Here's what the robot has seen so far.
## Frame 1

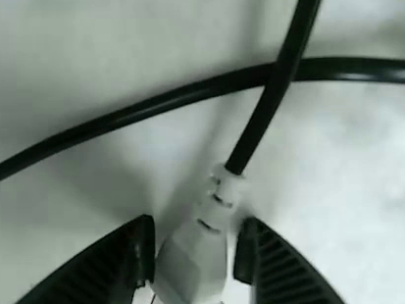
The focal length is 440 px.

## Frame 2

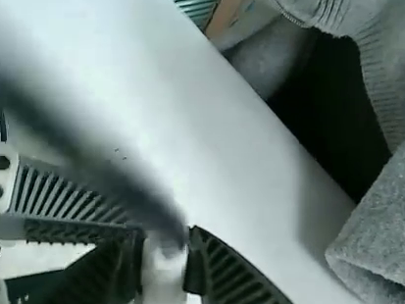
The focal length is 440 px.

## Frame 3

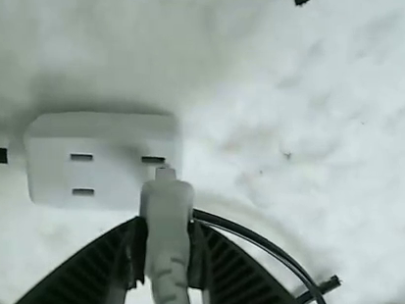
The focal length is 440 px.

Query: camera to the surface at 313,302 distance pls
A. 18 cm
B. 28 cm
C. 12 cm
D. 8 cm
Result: A. 18 cm
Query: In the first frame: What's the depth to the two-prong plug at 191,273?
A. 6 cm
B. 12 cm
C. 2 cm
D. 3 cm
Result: B. 12 cm
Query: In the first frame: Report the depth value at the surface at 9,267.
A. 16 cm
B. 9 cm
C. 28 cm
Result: A. 16 cm
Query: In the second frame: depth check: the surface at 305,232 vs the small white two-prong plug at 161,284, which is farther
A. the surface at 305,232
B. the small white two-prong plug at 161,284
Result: A. the surface at 305,232
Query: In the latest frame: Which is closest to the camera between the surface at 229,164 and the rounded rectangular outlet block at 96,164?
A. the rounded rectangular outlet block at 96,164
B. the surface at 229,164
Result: A. the rounded rectangular outlet block at 96,164
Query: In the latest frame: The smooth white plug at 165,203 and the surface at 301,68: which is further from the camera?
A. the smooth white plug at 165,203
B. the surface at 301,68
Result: B. the surface at 301,68
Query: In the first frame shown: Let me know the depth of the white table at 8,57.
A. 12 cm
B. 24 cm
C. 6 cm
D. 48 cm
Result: A. 12 cm
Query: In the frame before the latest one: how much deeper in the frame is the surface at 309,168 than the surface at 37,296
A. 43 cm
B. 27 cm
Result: A. 43 cm
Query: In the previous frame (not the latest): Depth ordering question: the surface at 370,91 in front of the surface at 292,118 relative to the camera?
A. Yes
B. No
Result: A. Yes
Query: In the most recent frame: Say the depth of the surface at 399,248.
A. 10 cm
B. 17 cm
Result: B. 17 cm
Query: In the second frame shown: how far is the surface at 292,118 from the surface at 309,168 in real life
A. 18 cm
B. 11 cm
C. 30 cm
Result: B. 11 cm
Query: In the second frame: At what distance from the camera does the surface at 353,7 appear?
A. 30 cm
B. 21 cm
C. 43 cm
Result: C. 43 cm
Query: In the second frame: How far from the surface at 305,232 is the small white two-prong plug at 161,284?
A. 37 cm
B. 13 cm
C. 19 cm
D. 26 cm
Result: A. 37 cm
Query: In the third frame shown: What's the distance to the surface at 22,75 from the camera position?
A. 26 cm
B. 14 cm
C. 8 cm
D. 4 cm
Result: B. 14 cm
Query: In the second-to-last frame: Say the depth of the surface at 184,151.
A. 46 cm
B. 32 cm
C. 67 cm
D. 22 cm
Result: A. 46 cm
